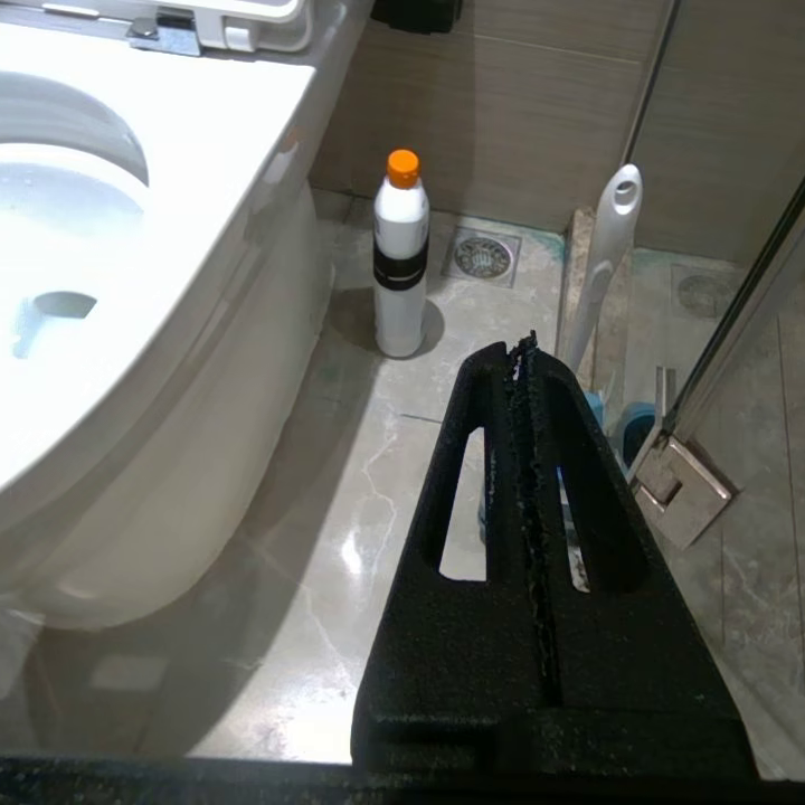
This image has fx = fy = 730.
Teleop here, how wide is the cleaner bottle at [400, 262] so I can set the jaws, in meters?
Approx. 0.059 m

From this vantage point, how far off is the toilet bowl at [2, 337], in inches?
Approx. 24.3 in

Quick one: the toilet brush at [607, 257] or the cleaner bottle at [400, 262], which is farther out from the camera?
The cleaner bottle

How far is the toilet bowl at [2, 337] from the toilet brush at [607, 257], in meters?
Approx. 0.504 m

